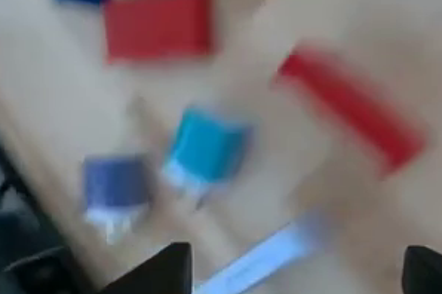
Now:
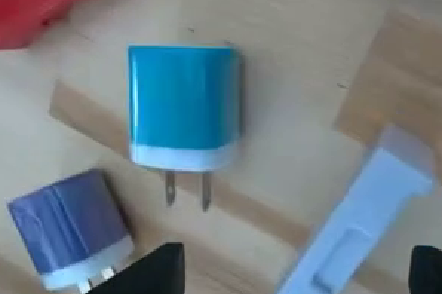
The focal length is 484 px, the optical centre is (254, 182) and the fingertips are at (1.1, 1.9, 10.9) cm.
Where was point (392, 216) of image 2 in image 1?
[279, 265]
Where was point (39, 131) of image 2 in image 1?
[115, 118]
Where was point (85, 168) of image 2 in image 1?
[136, 151]
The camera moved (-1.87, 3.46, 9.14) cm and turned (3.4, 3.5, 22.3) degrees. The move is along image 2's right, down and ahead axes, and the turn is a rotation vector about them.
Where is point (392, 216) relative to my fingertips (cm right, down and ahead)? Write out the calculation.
In image 1: (279, 265)
Lens distortion: small
Corrected for the turn = (279, 265) rotated by (-3.4, -3.5, -22.3) degrees = (286, 284)
Parallax in x = 286 - 392 = -106 px
Pixels from centre = 286 - 254 = 32 px
Depth = (focal length * move right - pixels from centre * move ahead) / parallax = (484 * (-1.87) - 32 * 9.14) / (-106) = (-905.08 - 292.48) / (-106) = -1197.56 / (-106) = 11.3 cm
Right of the camera = (x - centre x) * depth / focal length = (392 - 254) * 11.3 / 484 = 3.2 cm
Down from the camera = (y - centre y) * depth / focal length = (216 - 182) * 11.3 / 484 = 0.8 cm
From the fingertips = (right, down, depth) - fingertips = (3.2, 0.8, 11.3) - (1.1, 1.9, 10.9) = (2.1, -1.1, 0.4) cm
Is that point where the fingertips would close? maybe
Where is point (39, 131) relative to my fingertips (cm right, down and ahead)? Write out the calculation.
In image 1: (115, 118)
Lens distortion: small
Corrected for the turn = (115, 118) rotated by (-3.4, -3.5, -22.3) degrees = (75, 209)
Parallax in y = 209 - 131 = 78 px
Pixels from centre = 209 - 182 = 27 px
Depth = (focal length * move down - pixels from centre * move ahead) / parallax = (484 * 3.46 - 27 * 9.14) / 78 = (1674.64 - 246.78) / 78 = 1427.86 / 78 = 18.3 cm
Right of the camera = (x - centre x) * depth / focal length = (39 - 254) * 18.3 / 484 = -8.1 cm
Down from the camera = (y - centre y) * depth / focal length = (131 - 182) * 18.3 / 484 = -1.9 cm
From the fingertips = (right, down, depth) - fingertips = (-8.1, -1.9, 18.3) - (1.1, 1.9, 10.9) = (-9.2, -3.8, 7.4) cm
Is that point where the fingertips would close? no
